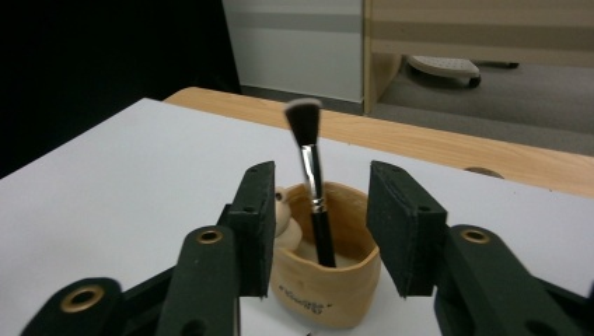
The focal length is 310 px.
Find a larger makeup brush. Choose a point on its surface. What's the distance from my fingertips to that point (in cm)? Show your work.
Where the fingertips would meet: at (320, 185), depth ≈ 11.2 cm
Larger makeup brush: at (301, 109), depth ≈ 20.2 cm
Forward = object depth - fingertip depth = 20.2 - 11.2 = 9.0 cm
Right of the fingertips ≈ -0.5 cm
Down from the fingertips ≈ -4.5 cm
Straight-line distance = √(forward² + right² + down²) = √(9.0² + (-0.5)² + (-4.5)²) = 10.1 cm
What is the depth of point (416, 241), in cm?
7.4
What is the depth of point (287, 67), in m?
1.560
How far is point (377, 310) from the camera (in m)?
0.218
